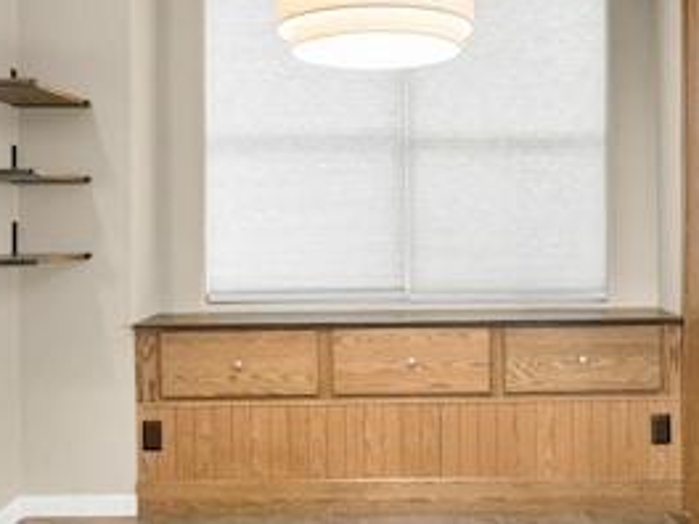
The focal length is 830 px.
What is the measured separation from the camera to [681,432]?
357cm

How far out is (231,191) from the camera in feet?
12.9

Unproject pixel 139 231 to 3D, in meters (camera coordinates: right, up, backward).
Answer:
(-0.91, 0.14, -3.68)

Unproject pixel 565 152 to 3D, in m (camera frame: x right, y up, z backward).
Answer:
(1.02, 0.52, -3.87)

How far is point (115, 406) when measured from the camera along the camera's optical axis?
144 inches

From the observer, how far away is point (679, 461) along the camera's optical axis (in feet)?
11.8

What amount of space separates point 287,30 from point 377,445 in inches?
86.5

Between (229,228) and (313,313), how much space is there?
1.89ft

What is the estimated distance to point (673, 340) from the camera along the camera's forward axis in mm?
3557

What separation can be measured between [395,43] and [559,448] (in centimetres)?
226

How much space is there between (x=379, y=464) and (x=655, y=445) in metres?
1.19

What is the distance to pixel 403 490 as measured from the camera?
11.9ft

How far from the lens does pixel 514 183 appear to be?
153 inches

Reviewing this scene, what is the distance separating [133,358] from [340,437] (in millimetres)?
944

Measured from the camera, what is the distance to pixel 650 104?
3.84 m

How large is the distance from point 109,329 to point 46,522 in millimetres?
835

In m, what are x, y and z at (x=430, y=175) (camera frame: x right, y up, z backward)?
(0.39, 0.41, -3.91)

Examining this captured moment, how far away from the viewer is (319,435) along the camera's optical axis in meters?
3.64
